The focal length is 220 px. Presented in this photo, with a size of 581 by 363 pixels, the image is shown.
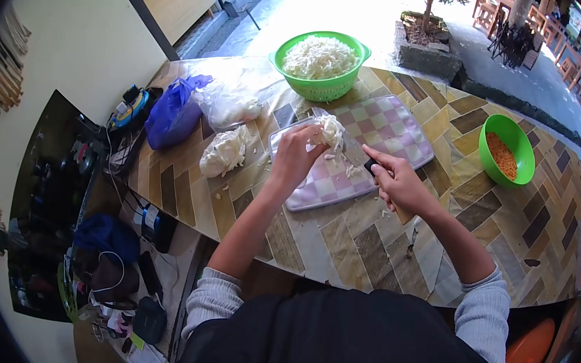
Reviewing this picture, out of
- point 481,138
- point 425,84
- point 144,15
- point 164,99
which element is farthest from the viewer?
point 144,15

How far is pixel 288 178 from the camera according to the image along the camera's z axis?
1.129 ft

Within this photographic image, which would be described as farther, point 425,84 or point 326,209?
point 425,84

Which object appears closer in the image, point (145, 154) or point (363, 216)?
point (363, 216)

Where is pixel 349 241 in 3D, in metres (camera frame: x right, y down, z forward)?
(0.116, 0.119, 0.406)

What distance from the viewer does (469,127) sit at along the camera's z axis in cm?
43.4

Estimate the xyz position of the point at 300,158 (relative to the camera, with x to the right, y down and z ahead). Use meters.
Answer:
(0.016, -0.036, 0.344)

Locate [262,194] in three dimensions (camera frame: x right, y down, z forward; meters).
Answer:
(-0.044, 0.020, 0.343)

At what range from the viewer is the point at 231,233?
0.33 meters

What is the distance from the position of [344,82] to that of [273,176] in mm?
276

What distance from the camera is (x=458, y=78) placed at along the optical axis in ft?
5.68

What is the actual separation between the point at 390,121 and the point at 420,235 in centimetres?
27.4

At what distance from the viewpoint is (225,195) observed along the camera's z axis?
49.7 centimetres

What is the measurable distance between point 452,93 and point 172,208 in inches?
34.09

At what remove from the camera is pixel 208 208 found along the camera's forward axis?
1.622 feet

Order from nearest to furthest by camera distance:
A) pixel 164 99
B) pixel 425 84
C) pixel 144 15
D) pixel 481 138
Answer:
pixel 481 138 < pixel 164 99 < pixel 425 84 < pixel 144 15

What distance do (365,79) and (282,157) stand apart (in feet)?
1.30

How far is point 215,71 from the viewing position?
688 mm

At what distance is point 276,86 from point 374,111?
297 mm

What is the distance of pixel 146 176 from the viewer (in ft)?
1.91

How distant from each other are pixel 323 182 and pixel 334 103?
229 mm

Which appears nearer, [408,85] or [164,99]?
[164,99]

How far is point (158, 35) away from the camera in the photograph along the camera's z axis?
29.17 inches
